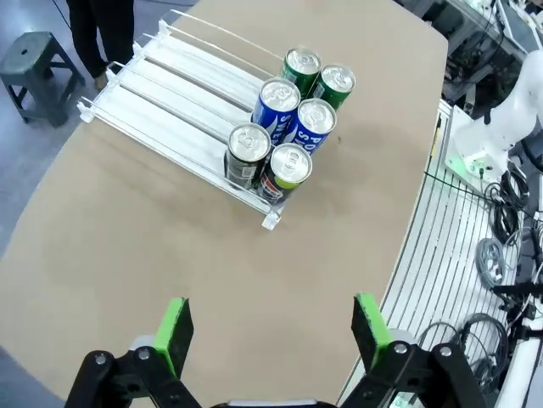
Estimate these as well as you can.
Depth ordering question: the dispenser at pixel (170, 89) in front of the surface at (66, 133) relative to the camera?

yes

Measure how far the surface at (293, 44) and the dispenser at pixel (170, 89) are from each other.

272 mm

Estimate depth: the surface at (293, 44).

571 mm

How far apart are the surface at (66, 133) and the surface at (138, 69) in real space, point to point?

1143 mm

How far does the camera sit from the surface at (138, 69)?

481 mm

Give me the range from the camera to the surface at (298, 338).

435 mm

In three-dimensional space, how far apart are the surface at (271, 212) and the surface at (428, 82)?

529 mm

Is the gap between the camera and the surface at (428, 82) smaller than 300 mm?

no

